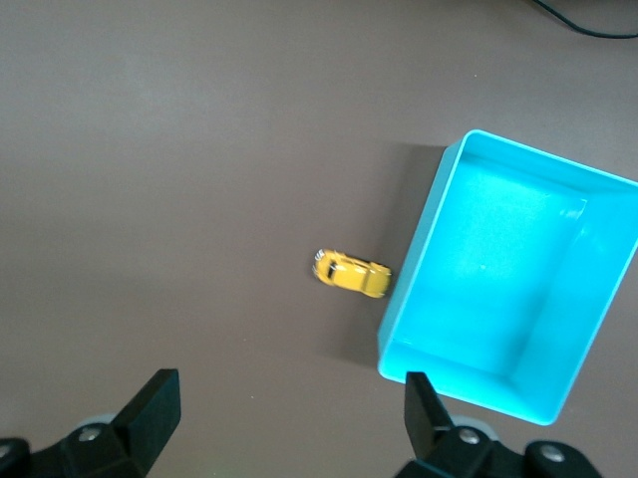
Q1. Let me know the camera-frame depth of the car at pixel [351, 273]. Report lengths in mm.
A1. approx. 541 mm

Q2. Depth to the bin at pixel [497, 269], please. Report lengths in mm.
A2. approx. 558 mm

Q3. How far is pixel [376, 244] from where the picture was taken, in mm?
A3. approx. 561 mm

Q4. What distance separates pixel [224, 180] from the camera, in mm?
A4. approx. 550 mm

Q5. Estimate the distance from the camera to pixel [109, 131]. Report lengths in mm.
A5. approx. 542 mm

